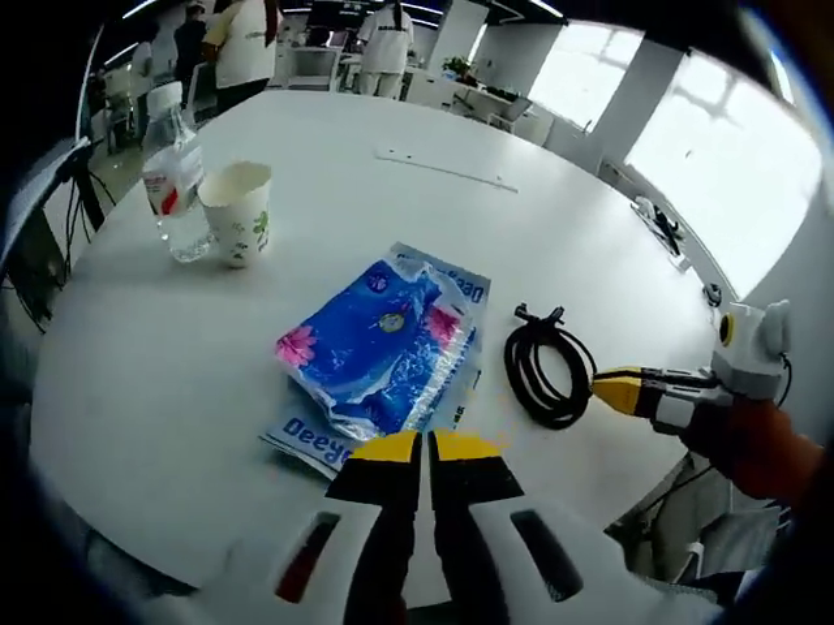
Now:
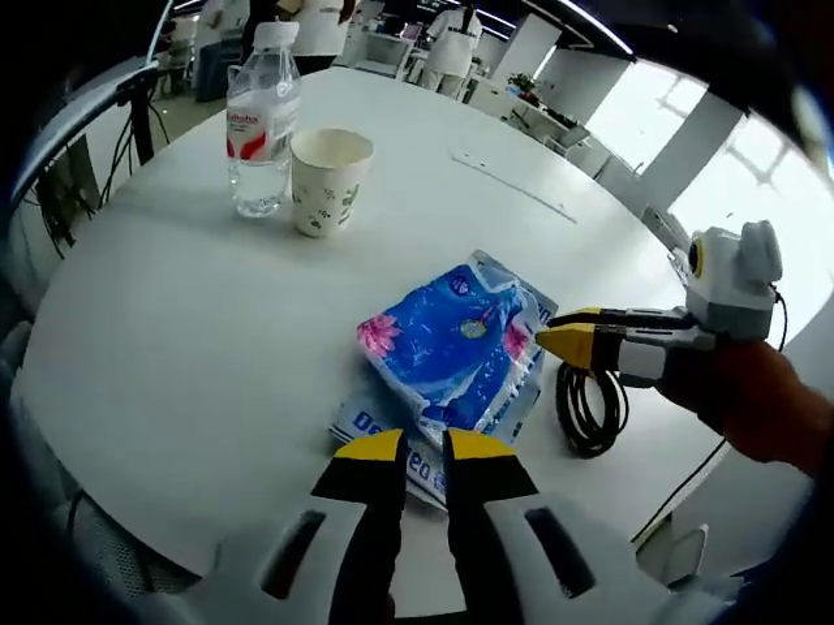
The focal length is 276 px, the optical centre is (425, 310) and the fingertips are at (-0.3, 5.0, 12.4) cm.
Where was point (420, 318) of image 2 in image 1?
[338, 322]
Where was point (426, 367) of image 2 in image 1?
[345, 368]
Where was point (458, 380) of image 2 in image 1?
[375, 375]
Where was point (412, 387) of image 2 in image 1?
[327, 389]
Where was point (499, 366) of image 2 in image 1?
[426, 353]
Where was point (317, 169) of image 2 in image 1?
[219, 209]
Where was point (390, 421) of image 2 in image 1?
[317, 423]
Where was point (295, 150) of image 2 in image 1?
[201, 196]
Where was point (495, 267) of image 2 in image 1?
[413, 257]
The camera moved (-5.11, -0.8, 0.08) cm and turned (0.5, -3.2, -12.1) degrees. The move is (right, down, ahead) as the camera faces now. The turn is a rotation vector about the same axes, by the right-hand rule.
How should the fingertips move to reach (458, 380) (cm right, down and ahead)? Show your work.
Same point in image 1: (375, 375)
Lens distortion: small
Corrected for the turn = (375, 375) rotated by (-0.5, 3.2, 12.1) degrees = (378, 367)
Parallax in x = 378 - 458 = -80 px
Pixels from centre = 378 - 425 = -47 px
Depth = (focal length × move right - pixels from centre × move ahead) / parallax = (276 × (-5.11) - (-47) × 0.08) / (-80) = (-1410.36 - (-3.76)) / (-80) = -1406.6 / (-80) = 17.6 cm
Right of the camera = (x - centre x) × depth / focal length = (458 - 425) × 17.6 / 276 = 2.1 cm
Down from the camera = (y - centre y) × depth / focal length = (380 - 310) × 17.6 / 276 = 4.5 cm
Offset = (right, down, depth) - fingertips = (2.1, 4.5, 17.6) - (-0.3, 5.0, 12.4) = (2.4, -0.5, 5.2) cm
Would the fingertips close on that exact spot? no
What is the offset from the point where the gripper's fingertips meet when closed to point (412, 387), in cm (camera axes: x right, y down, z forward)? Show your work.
Same point in image 1: (327, 389)
Lens distortion: too large to triangulate
Estimated depth ≈ 15.3 cm
Right of the camera = (x - centre x) × depth / focal length = (412 - 425) × 15.3 / 276 = -0.7 cm
Down from the camera = (y - centre y) × depth / focal length = (387 - 310) × 15.3 / 276 = 4.3 cm
Offset = (right, down, depth) - fingertips = (-0.7, 4.3, 15.3) - (-0.3, 5.0, 12.4) = (-0.4, -0.7, 2.9) cm
Would the fingertips close on that exact spot? no
